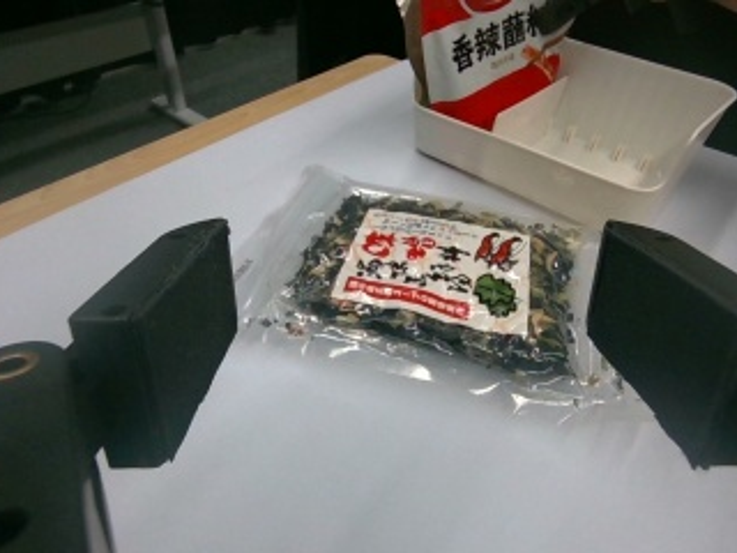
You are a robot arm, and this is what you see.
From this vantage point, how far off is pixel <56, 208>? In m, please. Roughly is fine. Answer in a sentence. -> From the viewpoint of this photo, pixel <56, 208> is 0.40m away.
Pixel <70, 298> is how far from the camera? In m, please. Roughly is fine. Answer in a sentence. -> From the lens, pixel <70, 298> is about 0.33m away.
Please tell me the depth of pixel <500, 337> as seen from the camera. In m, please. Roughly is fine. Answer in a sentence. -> The camera sees pixel <500, 337> at a depth of 0.29m.
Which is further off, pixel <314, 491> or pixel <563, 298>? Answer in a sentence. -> From the camera's viewpoint, the farther of pixel <314, 491> and pixel <563, 298> is pixel <563, 298>.
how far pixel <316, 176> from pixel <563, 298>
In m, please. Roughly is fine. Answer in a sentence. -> The straight-line distance between pixel <316, 176> and pixel <563, 298> is 0.22m.
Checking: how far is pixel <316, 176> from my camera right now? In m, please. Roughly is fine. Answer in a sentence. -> The z-distance from the camera to pixel <316, 176> is 0.42m.
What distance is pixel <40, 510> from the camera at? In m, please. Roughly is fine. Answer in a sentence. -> The distance from the camera to pixel <40, 510> is 0.05m.
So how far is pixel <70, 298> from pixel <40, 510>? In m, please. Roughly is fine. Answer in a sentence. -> The distance from pixel <70, 298> to pixel <40, 510> is 0.33m.
